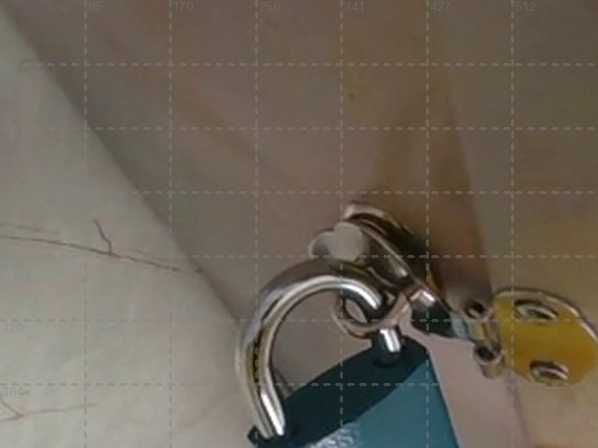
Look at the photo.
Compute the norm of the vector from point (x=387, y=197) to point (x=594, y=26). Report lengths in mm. about 41 mm
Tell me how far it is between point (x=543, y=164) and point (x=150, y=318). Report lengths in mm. about 100 mm
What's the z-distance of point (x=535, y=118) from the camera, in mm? about 70 mm
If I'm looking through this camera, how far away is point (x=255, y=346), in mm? about 99 mm
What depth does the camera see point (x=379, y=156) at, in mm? about 90 mm
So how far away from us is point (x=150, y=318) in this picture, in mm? about 159 mm
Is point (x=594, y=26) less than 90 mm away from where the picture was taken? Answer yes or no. yes
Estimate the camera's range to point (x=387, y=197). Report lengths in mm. about 96 mm
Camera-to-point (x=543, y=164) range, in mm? about 74 mm
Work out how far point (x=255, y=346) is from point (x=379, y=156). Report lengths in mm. about 27 mm
